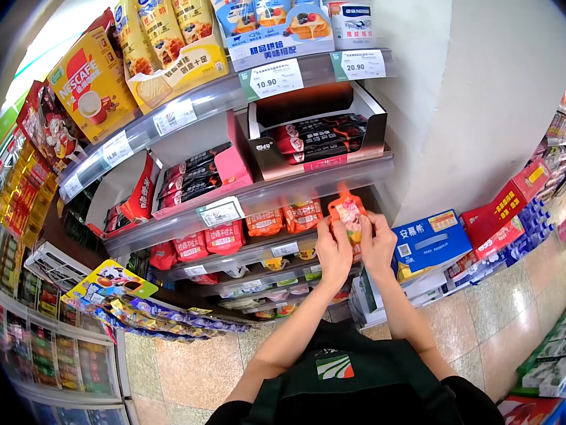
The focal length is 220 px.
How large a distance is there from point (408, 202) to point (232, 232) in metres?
0.388

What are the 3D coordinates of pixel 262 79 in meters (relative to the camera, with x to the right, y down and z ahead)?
(-0.027, -0.155, 0.219)

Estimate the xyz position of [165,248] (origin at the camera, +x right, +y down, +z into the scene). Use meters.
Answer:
(-0.308, 0.090, 0.504)

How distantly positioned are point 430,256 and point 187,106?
578mm

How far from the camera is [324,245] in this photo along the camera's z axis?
36.3cm

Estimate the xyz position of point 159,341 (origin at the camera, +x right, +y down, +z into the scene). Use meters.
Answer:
(-1.079, 1.063, 1.385)

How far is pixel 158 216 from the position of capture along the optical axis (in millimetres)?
330

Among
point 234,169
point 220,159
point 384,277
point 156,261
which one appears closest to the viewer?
point 220,159

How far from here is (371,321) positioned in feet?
2.377

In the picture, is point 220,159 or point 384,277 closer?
point 220,159

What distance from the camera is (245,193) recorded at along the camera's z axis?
0.329 m

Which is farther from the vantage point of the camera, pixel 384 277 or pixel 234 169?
pixel 384 277

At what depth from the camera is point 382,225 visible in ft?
1.143

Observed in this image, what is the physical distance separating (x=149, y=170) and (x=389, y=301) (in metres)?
0.517

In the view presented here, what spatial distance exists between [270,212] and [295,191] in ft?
0.232

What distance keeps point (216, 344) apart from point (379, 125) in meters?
1.641

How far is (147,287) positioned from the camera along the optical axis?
0.394m

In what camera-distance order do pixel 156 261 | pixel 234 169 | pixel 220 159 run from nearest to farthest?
pixel 220 159 → pixel 234 169 → pixel 156 261

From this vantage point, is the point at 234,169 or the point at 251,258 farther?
the point at 251,258

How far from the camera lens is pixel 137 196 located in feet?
1.039

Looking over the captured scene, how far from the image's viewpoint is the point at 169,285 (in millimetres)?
623

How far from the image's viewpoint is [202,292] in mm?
783

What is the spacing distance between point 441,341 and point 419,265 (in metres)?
1.230
